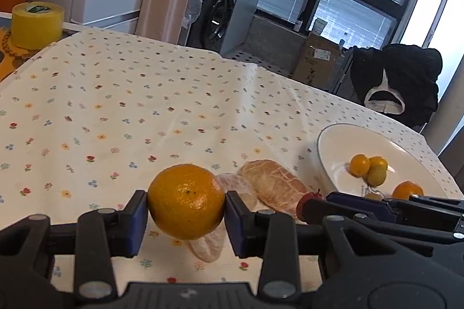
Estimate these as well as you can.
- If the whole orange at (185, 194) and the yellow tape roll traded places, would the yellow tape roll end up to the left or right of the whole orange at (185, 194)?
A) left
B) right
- B
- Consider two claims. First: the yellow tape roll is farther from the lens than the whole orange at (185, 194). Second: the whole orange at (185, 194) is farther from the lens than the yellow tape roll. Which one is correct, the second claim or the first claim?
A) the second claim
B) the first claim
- B
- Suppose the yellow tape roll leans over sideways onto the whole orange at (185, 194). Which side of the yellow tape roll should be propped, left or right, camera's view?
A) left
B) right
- B
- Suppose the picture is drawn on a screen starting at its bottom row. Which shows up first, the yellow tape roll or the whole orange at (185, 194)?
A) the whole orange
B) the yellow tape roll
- A
